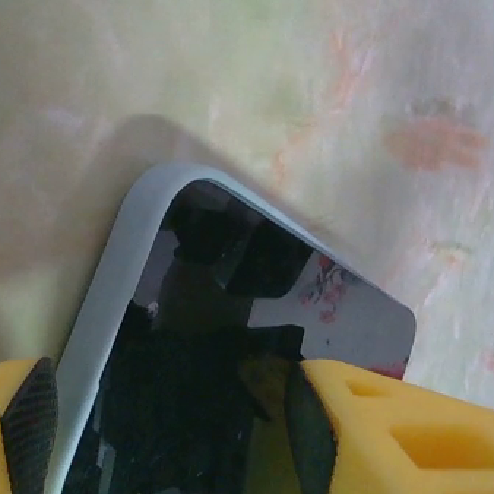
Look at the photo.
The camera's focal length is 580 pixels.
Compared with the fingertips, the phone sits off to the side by 0.9 centimetres to the right.
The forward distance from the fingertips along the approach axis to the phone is 2.8 centimetres.
